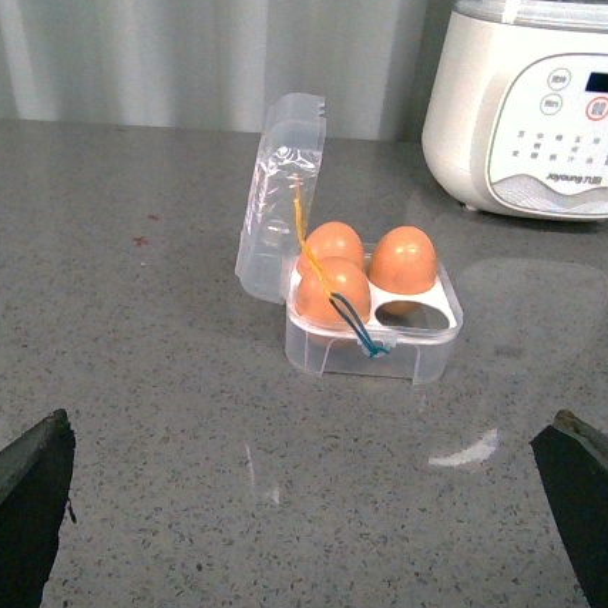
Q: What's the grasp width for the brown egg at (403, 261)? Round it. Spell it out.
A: Four centimetres
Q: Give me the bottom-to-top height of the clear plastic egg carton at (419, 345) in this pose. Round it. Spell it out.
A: Three centimetres
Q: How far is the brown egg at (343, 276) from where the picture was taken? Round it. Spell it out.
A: Thirty-one centimetres
